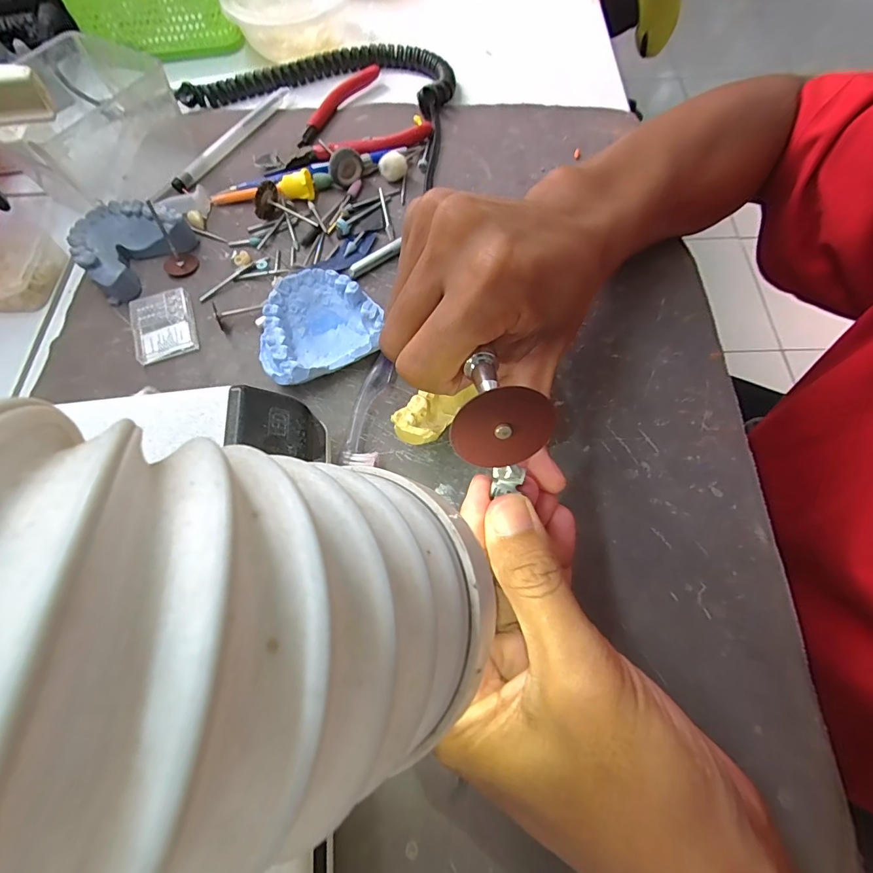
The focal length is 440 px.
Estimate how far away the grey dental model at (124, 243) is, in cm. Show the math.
Edges: (96, 285), (182, 214)
Physical span: about 7.1 cm
Span in pixels = sqrt((182 - 96)^2 + (285 - 214)^2) = 112 px
Depth = focal length * physical span / span in pixels = 440 * 7.1 / 112 = 27.9 cm
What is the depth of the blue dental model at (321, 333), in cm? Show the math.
Edges: (262, 327), (382, 326)
Physical span: about 6.7 cm
Span in pixels = sqrt((382 - 262)^2 + (327 - 326)^2) = 120 px
Depth = focal length * physical span / span in pixels = 440 * 6.7 / 120 = 24.6 cm
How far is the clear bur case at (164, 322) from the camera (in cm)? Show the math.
Edges: (132, 335), (194, 317)
Physical span: about 3.9 cm
Span in pixels = sqrt((194 - 132)^2 + (335 - 317)^2) = 65 px
Depth = focal length * physical span / span in pixels = 440 * 3.9 / 65 = 26.4 cm
